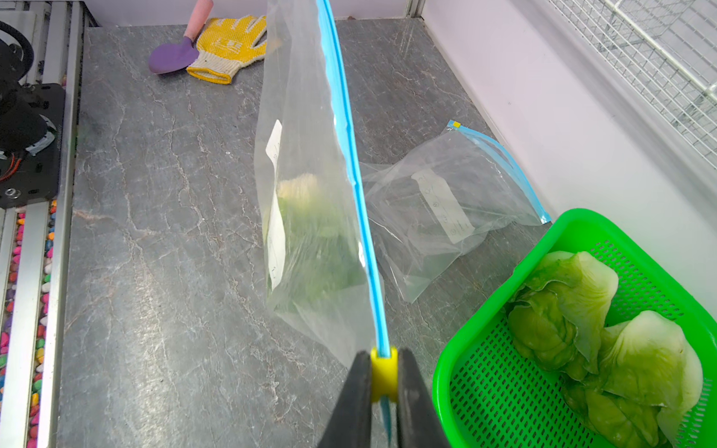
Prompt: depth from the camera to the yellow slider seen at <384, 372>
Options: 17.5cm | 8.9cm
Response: 8.9cm

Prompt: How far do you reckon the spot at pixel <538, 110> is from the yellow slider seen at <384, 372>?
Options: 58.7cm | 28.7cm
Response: 58.7cm

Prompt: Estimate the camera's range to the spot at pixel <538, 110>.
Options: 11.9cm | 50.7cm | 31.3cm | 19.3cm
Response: 50.7cm

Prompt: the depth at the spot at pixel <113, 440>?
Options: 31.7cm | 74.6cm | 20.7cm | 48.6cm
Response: 31.7cm

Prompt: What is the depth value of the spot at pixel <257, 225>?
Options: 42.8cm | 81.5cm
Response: 42.8cm

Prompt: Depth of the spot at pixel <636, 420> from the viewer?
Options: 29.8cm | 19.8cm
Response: 29.8cm

